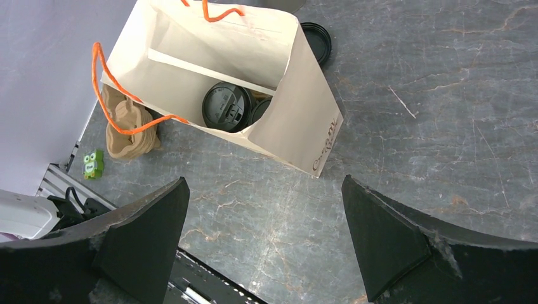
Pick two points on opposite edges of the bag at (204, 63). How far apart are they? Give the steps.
True span: about 29.3 cm
Edges: (120, 36), (337, 106)
Span in pixels = sqrt((337 - 120)^2 + (106 - 36)^2) = 228 px
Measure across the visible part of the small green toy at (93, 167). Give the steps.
True span: about 7.0 cm
Edges: (93, 151), (93, 178)
Span in pixels = 178 - 151 = 27 px
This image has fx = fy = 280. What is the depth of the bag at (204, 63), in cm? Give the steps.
Depth = focal length * true span / span in pixels = 280 * 29.3 / 228 = 36.0 cm
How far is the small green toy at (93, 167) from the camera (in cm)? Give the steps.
Depth = focal length * true span / span in pixels = 280 * 7.0 / 27 = 72.6 cm
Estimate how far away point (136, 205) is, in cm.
10.3
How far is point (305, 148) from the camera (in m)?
0.354
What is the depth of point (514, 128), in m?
0.375
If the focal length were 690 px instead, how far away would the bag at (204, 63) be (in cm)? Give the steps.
Depth = focal length * true span / span in pixels = 690 * 29.3 / 228 = 88.7 cm
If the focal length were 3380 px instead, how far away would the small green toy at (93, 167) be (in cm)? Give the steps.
Depth = focal length * true span / span in pixels = 3380 * 7.0 / 27 = 876.3 cm
